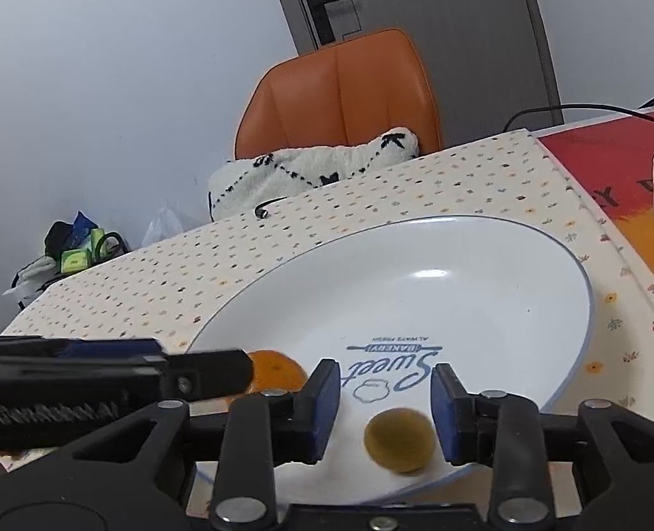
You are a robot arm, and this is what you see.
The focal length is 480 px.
Query: I'd like to know which is nearer the camera: pixel 642,293 or pixel 615,224.
(1) pixel 615,224
(2) pixel 642,293
Result: (2) pixel 642,293
Query: I'd like to know which is nearer the camera: pixel 575,400 or pixel 180,11.
(1) pixel 575,400
(2) pixel 180,11
Result: (1) pixel 575,400
Query: I'd like to know which is nearer the camera: pixel 448,474 or pixel 358,289.
(1) pixel 358,289
(2) pixel 448,474
Result: (2) pixel 448,474
